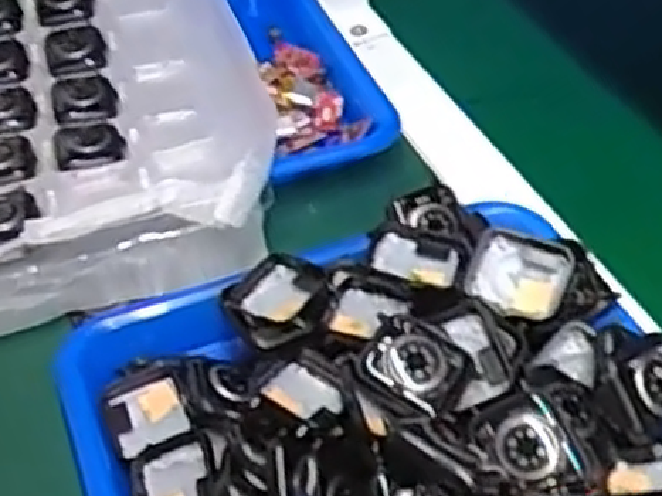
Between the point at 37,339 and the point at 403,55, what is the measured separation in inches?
12.53

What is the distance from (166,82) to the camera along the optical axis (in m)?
0.635

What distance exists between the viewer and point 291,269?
477 mm

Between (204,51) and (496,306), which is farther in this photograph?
(204,51)

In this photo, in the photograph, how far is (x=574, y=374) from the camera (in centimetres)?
44.6

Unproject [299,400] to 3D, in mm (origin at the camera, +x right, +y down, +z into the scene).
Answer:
(-13, 63, 432)

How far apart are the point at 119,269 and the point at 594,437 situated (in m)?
0.240

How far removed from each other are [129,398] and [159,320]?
0.139ft

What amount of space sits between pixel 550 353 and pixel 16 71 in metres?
0.381

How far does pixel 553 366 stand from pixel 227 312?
0.476 ft

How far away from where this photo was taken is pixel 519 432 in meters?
0.403

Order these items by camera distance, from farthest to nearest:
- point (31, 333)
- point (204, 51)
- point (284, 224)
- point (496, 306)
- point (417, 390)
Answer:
point (204, 51)
point (284, 224)
point (31, 333)
point (496, 306)
point (417, 390)

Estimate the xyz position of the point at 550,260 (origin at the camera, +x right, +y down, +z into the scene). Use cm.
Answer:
(9.7, 0.5, 46.6)

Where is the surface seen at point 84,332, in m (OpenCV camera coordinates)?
(-0.114, 0.039, 0.479)

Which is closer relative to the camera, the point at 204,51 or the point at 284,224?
the point at 284,224

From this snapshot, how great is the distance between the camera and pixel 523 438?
1.317ft

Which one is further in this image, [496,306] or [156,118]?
[156,118]

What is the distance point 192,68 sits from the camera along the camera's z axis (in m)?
0.645

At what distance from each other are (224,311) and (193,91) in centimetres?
19.1

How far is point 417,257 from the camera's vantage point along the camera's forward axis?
0.476 m

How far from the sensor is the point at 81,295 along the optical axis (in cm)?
52.0

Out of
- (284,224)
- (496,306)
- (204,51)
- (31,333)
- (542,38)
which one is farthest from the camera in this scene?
(542,38)

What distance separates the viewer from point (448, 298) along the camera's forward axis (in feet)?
1.484
